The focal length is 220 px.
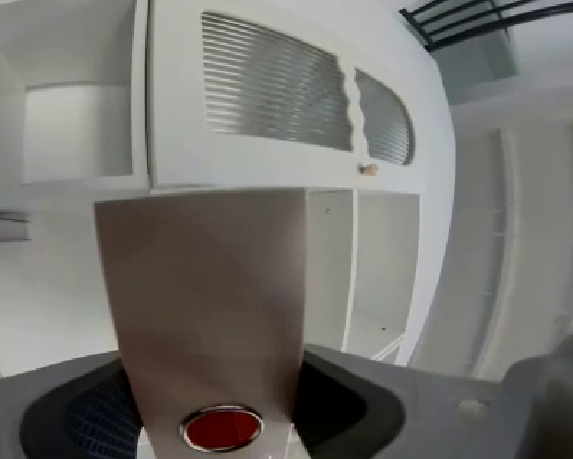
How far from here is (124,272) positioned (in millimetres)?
49

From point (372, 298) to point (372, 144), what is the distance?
0.49m

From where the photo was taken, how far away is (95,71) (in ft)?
0.85

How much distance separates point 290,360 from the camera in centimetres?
7.0

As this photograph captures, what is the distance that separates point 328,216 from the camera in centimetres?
43.3

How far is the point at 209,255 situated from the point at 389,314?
738mm

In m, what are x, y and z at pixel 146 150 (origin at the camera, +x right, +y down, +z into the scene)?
(-0.137, -0.084, 0.183)

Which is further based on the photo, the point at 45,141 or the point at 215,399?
the point at 45,141

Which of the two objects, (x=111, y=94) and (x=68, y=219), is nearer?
(x=68, y=219)

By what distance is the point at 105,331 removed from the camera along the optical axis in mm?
331

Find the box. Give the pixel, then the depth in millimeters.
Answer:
[202,307], 58 millimeters

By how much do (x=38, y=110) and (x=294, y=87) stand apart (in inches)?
19.58

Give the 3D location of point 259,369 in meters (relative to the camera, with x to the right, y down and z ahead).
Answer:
(-0.007, 0.048, 0.067)

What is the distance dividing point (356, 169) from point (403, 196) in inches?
12.59

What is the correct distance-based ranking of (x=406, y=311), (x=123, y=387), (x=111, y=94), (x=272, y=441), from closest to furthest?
(x=123, y=387) < (x=272, y=441) < (x=111, y=94) < (x=406, y=311)

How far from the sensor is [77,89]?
0.27m

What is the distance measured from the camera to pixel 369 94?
0.41 meters

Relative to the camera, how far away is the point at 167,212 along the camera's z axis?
5.2 centimetres
